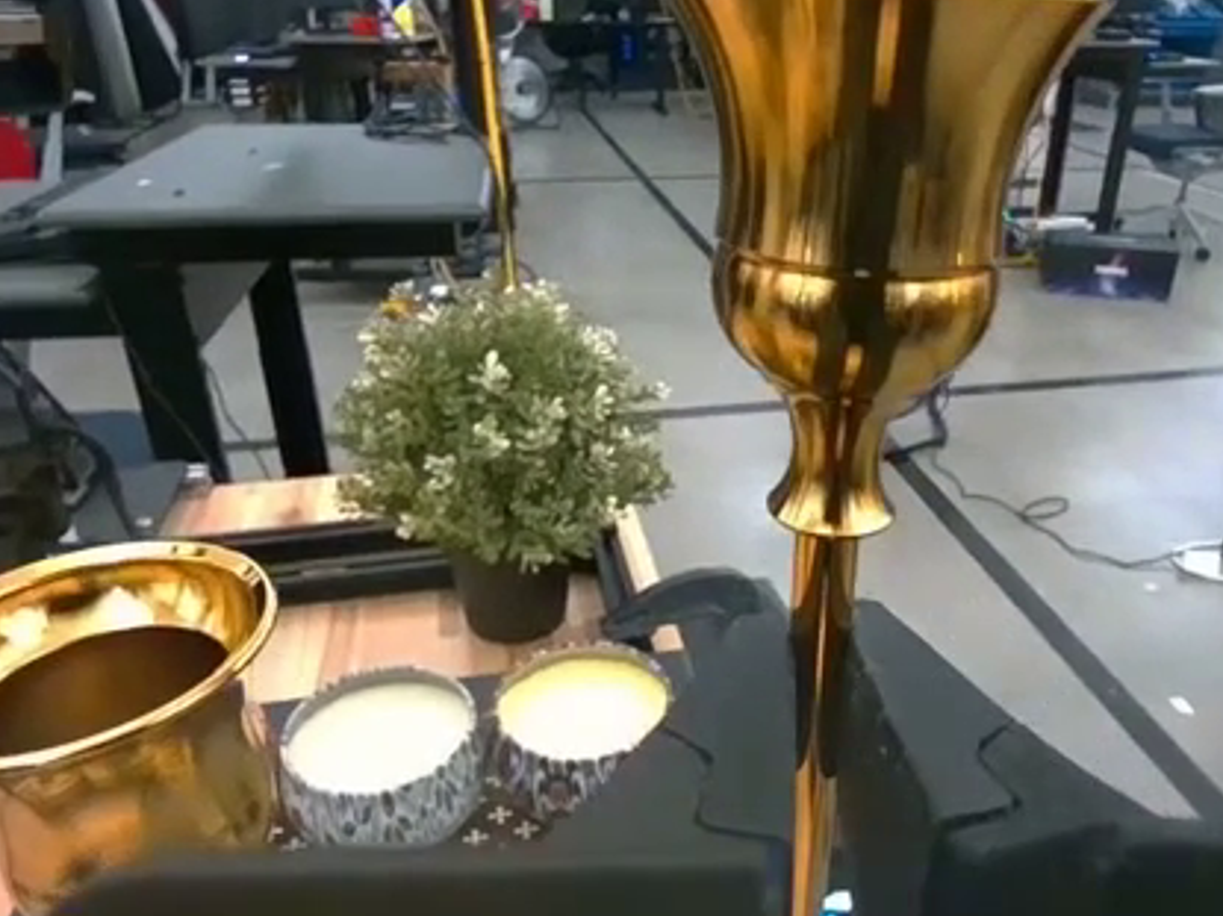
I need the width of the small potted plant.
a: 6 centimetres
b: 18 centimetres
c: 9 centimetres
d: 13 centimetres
b
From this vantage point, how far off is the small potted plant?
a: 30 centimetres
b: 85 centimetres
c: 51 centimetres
c
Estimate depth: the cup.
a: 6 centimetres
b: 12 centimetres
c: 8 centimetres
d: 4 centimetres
c
